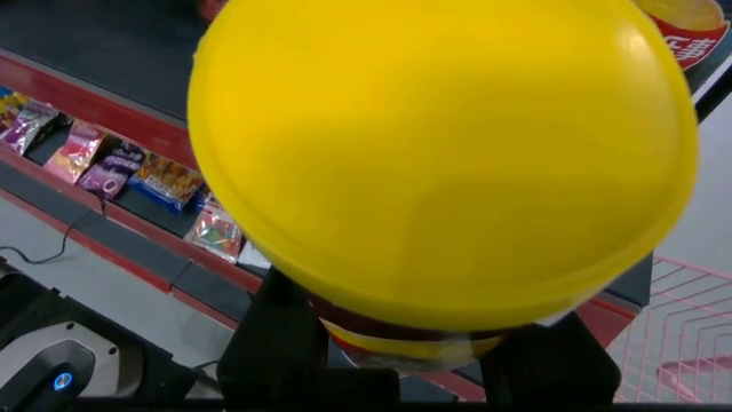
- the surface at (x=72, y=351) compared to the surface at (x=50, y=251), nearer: The surface at (x=72, y=351)
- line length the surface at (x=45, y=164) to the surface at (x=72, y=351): 70.7 cm
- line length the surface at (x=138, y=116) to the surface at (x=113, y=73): 8.4 cm
